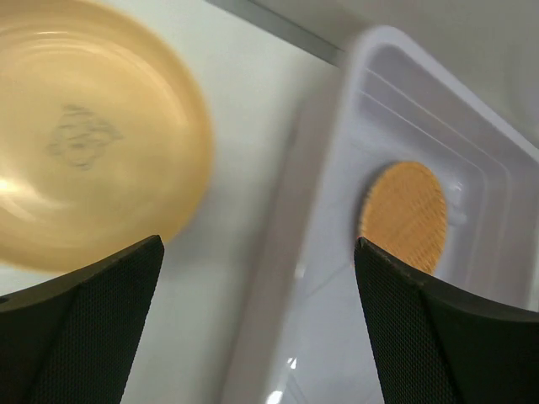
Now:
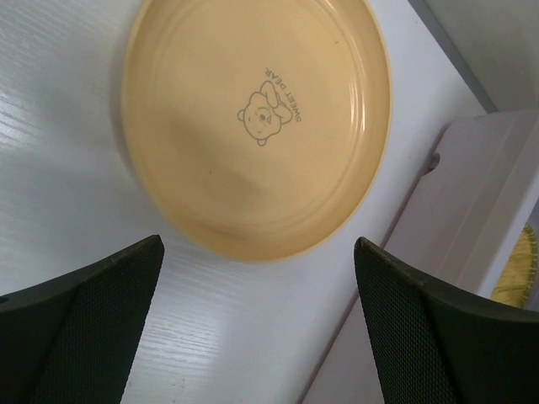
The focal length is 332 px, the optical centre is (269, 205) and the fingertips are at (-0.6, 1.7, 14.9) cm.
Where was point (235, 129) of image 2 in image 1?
[52, 162]
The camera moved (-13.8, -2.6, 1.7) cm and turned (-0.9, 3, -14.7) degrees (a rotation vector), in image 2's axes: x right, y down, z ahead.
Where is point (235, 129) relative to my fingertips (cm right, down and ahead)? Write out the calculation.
Same point in image 1: (52, 162)
Lens distortion: small
Without the rotation = (52, 162) rotated by (0.9, -3, 14.7) degrees = (45, 97)
Shift in x = 45 − 235 = -190 px
Pixels from centre = 45 − 269 = -224 px
Depth = (focal length × move right − pixels from centre × move ahead) / shift = (332 × (-13.8) − (-224) × 1.7) / (-190) = (-4581.6 − (-380.8)) / (-190) = -4200.8 / (-190) = 22.1 cm
Right of the camera = (x − centre x) × depth / focal length = (235 − 269) × 22.1 / 332 = -2.3 cm
Down from the camera = (y − centre y) × depth / focal length = (129 − 205) × 22.1 / 332 = -5.1 cm
From the fingertips = (right, down, depth) − fingertips = (-2.3, -5.1, 22.1) − (-0.6, 1.7, 14.9) = (-1.7, -6.8, 7.2) cm
If I closed now, would that point be between the fingertips? no
